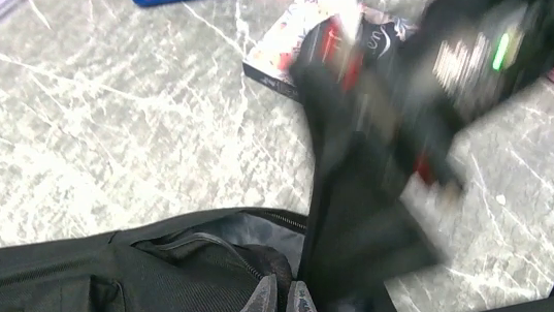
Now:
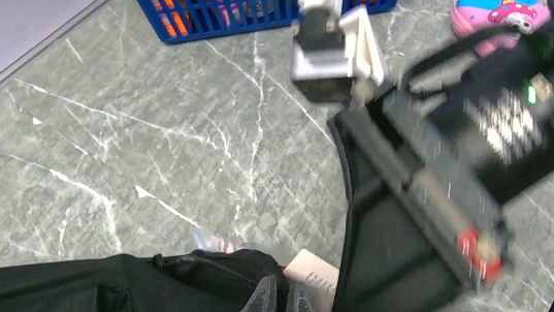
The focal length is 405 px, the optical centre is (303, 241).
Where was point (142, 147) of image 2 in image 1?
[117, 119]
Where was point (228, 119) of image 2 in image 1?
[209, 88]
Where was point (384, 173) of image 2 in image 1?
moved
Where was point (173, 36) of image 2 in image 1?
out of view
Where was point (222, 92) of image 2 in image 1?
[202, 59]
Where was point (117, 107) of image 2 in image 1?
[88, 76]
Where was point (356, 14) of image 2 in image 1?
out of view
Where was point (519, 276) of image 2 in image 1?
[521, 253]
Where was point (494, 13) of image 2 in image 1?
out of view
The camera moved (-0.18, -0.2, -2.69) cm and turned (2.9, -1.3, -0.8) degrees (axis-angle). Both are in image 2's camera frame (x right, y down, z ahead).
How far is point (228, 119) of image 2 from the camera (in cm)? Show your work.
Same point in image 1: (209, 88)
Lens distortion: small
Corrected for the turn = (209, 88) rotated by (-2.9, 1.3, 0.8) degrees = (222, 110)
Parallax in y = 110 - 119 = -9 px, too small to triangulate
Estimated depth: about 49.0 cm
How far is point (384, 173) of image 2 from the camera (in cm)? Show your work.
Same point in image 1: it moved, so can't triangulate
Estimated depth: about 17.3 cm
